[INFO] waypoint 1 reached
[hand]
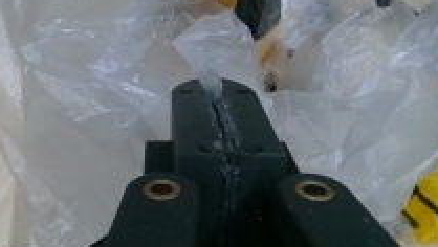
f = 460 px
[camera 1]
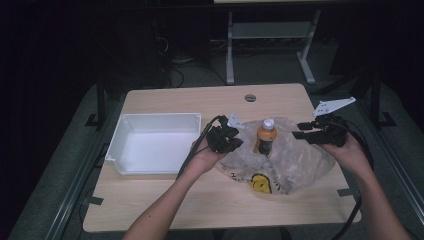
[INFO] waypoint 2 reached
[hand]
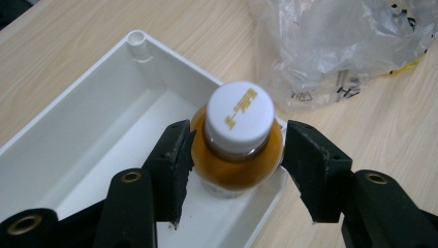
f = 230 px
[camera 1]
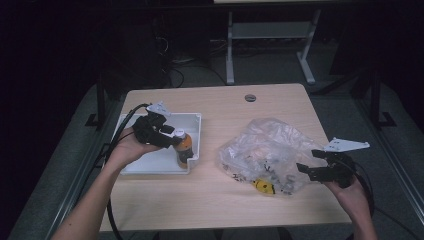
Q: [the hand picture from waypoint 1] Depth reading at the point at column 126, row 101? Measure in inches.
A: 4.8 inches
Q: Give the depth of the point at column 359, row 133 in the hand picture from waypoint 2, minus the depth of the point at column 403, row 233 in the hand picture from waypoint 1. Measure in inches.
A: 2.3 inches
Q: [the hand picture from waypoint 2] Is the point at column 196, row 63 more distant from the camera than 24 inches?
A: no
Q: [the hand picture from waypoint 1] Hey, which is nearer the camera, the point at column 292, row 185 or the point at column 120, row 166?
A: the point at column 292, row 185
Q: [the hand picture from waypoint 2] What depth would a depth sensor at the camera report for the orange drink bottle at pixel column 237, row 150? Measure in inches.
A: 3.9 inches
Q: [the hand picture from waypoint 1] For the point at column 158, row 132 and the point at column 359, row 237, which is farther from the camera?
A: the point at column 158, row 132
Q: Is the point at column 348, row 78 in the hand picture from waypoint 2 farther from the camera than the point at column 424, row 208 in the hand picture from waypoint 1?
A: yes
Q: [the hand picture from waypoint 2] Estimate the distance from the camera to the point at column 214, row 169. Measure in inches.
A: 4.1 inches
